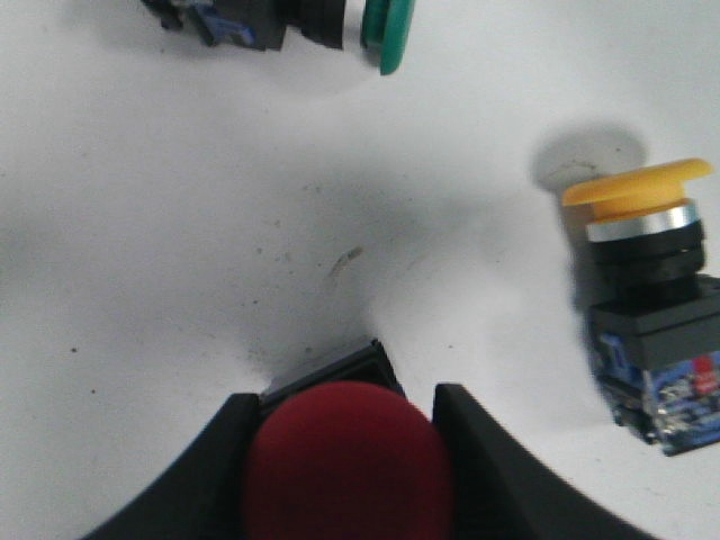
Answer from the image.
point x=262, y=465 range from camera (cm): 8.4
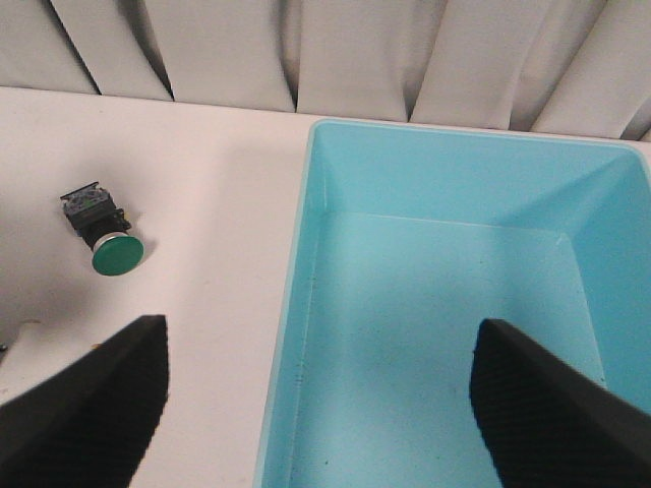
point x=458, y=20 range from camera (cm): 39.9
